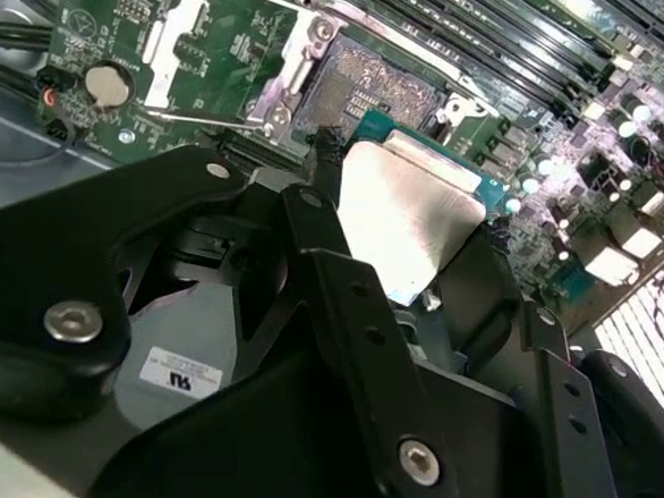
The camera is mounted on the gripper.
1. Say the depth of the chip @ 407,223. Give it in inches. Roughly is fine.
About 6 in.
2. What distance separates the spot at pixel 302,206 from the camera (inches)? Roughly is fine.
About 4 in.
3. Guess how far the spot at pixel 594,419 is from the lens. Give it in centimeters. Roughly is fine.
About 9 cm.
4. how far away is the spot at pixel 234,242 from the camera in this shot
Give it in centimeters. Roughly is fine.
About 10 cm.
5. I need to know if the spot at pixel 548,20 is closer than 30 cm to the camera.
Yes.
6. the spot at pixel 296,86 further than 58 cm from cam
No.
